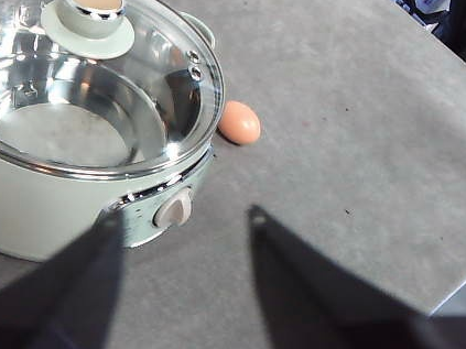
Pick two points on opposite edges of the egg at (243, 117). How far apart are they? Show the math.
Actual size ≈ 4.6 cm
Opposite edges: (234, 142), (248, 105)
Apparent size = √((248 − 234)² + (142 − 105)²) = 40 px
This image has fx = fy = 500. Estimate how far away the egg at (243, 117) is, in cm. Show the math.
Depth = focal length × actual size ÷ apparent size = 500 × 4.6 ÷ 40 = 57.5 cm
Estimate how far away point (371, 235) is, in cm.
55.1
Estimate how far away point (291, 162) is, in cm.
59.1
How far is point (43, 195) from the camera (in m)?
0.326
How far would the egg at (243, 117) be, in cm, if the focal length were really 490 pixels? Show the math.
Depth = focal length × actual size ÷ apparent size = 490 × 4.6 ÷ 40 = 56.4 cm
